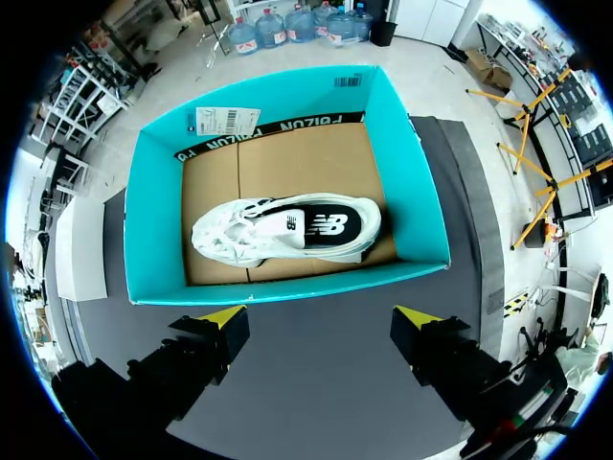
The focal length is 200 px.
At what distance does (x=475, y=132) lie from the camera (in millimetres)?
360

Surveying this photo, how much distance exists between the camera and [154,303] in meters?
0.171

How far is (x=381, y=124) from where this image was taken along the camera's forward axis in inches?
10.51

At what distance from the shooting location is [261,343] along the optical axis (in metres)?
0.314

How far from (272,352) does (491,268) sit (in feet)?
1.574

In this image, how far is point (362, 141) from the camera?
1.130 feet

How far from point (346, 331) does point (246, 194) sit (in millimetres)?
297

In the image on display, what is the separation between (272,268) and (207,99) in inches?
11.56

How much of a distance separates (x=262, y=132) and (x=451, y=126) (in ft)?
1.416

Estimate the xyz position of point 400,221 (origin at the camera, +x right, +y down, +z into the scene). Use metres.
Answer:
(0.120, -0.021, 0.284)

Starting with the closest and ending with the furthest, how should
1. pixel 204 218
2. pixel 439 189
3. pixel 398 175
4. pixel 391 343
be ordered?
pixel 398 175 → pixel 204 218 → pixel 391 343 → pixel 439 189

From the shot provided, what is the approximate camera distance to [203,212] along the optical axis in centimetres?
33.7

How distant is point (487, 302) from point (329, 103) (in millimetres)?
505

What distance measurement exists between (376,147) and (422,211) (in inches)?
6.41

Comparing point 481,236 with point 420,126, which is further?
point 420,126

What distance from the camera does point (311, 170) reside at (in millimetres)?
341

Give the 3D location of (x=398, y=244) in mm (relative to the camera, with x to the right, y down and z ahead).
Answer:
(124, 14, 302)

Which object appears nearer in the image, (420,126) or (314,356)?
(314,356)

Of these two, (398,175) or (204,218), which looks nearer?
(398,175)

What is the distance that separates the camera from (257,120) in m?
0.295

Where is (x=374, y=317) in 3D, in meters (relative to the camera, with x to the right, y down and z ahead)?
(0.093, 0.139, 0.316)

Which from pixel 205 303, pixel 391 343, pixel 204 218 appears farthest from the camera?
pixel 391 343

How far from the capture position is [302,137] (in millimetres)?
348
